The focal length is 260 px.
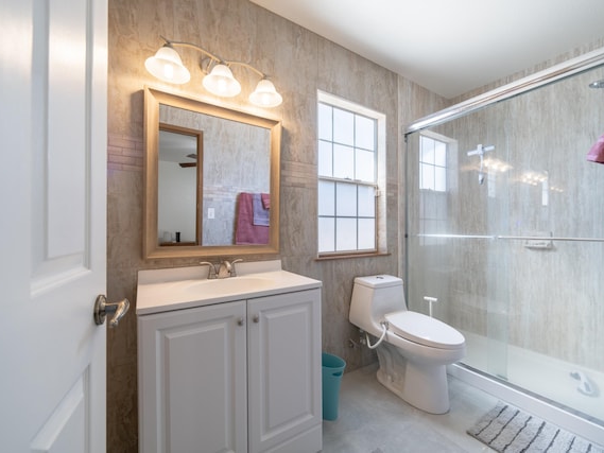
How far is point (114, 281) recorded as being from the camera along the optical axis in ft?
4.04

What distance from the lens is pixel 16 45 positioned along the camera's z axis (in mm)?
308

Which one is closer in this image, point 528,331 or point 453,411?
point 453,411

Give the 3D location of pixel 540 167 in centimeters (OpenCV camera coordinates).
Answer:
(195, -48, 203)

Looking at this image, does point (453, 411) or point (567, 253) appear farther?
point (567, 253)

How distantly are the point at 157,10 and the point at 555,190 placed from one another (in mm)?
2901

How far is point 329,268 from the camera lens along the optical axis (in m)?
1.90

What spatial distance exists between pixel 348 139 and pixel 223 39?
1105 mm

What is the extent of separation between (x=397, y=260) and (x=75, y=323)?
7.22 ft

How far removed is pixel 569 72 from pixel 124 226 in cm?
244

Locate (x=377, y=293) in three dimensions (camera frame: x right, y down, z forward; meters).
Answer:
(0.55, 0.48, 1.84)

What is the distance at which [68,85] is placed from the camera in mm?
459

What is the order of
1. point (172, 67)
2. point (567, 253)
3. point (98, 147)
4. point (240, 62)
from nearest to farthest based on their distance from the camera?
point (98, 147) < point (172, 67) < point (240, 62) < point (567, 253)

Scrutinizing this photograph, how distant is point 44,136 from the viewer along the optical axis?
380mm

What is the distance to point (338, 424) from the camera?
1.48 metres

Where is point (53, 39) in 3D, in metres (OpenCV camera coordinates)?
(-0.38, -0.29, 0.41)

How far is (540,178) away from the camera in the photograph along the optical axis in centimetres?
202

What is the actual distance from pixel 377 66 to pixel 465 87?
1.04 m

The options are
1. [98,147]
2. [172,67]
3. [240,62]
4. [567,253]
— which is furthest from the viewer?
[567,253]

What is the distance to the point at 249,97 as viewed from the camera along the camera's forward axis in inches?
61.8

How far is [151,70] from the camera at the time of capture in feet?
4.13

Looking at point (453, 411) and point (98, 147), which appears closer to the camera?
point (98, 147)

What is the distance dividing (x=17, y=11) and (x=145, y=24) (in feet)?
4.38
